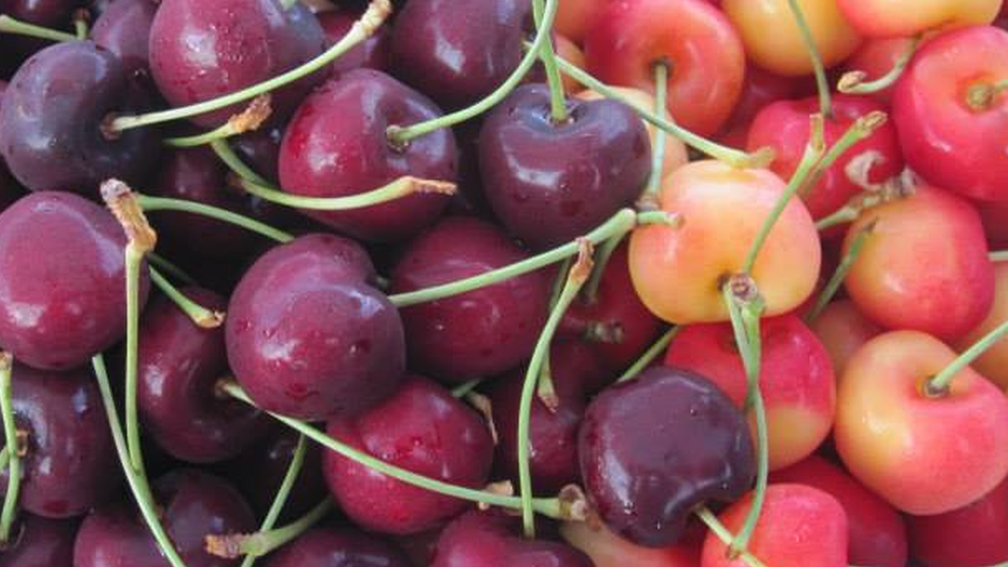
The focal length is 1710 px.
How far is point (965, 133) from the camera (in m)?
0.26
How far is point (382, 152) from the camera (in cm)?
22.3
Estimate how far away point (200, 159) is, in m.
0.24
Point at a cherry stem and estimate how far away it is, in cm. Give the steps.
Pixel: (394, 470)
Edge pixels: (215, 387), (565, 516)
Apparent span = √((565 − 215)² + (516 − 387)²) = 373 px
Real span ≈ 4.8 cm
Depth = focal length × real span ÷ apparent span = 1710 × 4.8 ÷ 373 = 22.0 cm
